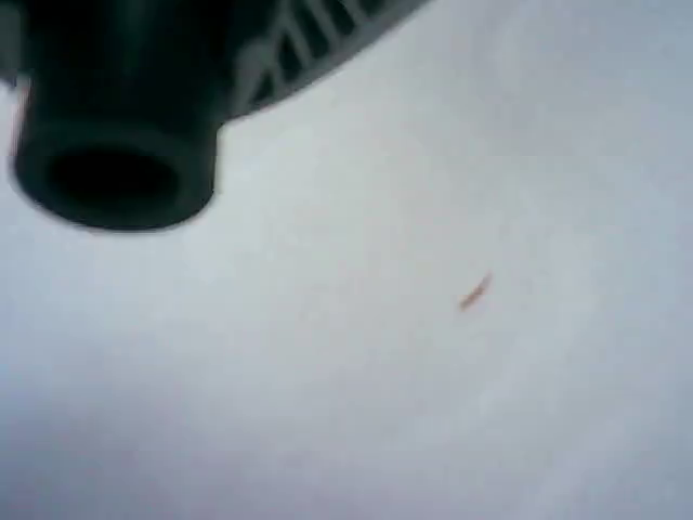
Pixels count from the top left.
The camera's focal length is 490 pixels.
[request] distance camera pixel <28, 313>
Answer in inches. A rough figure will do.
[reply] 8 inches
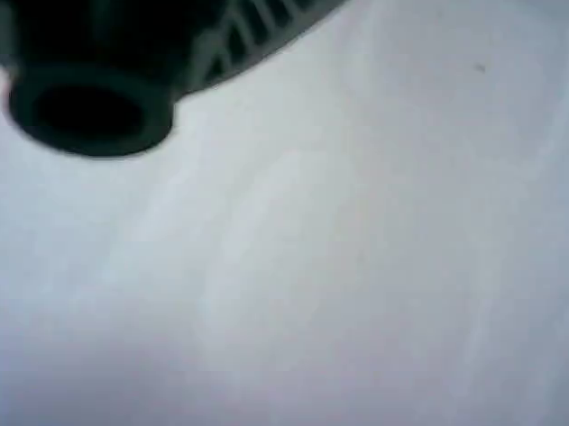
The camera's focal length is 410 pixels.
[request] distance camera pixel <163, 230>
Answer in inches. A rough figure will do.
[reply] 8 inches
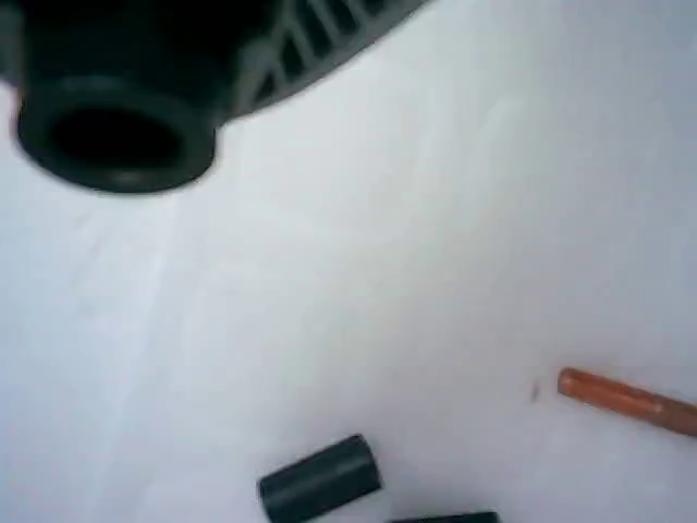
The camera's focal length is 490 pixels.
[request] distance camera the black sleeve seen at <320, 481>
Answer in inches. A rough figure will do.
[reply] 11 inches
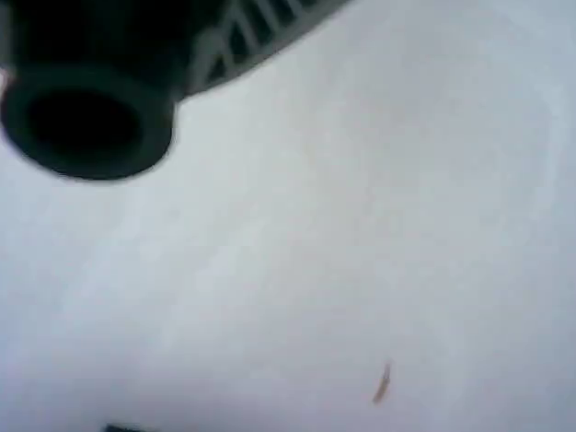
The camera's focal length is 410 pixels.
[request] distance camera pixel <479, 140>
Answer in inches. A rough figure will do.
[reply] 7 inches
